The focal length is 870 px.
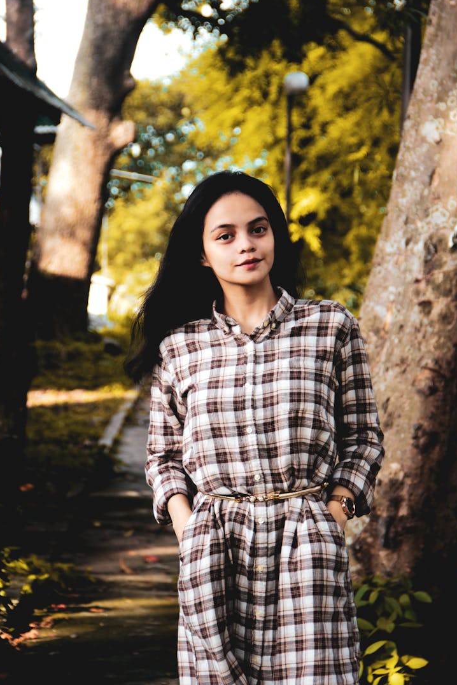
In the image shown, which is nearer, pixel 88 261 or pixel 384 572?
pixel 384 572

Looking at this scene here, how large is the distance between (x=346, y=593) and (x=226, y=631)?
13.1 inches

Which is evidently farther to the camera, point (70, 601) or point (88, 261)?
point (88, 261)

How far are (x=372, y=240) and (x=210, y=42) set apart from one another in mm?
4791

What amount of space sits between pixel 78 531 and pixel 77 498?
0.64 meters

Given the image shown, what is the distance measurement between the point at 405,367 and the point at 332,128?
12.1 metres

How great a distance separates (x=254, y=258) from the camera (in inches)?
96.3

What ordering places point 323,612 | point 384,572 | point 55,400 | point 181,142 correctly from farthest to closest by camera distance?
point 181,142
point 55,400
point 384,572
point 323,612

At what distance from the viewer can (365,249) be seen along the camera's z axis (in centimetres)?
1610

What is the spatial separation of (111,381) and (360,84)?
6.64m

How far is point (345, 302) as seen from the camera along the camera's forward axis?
68.6 ft

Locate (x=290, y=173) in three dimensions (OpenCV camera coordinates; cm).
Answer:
(114, -311, 1591)

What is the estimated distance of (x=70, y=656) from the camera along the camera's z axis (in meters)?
4.33

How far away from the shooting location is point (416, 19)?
7.17 m

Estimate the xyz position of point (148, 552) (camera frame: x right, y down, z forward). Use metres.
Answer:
(-0.59, 1.54, 6.36)

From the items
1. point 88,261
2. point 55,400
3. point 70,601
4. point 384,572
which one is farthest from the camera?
point 88,261

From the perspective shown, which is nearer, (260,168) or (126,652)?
(126,652)

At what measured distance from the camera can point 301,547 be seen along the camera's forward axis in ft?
7.32

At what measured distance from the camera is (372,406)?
244 cm

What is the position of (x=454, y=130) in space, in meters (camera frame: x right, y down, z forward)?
(1.15, -1.07, 4.39)

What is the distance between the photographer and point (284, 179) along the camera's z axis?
57.8ft

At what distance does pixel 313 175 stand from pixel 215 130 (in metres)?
2.10

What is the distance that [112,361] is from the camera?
1606cm
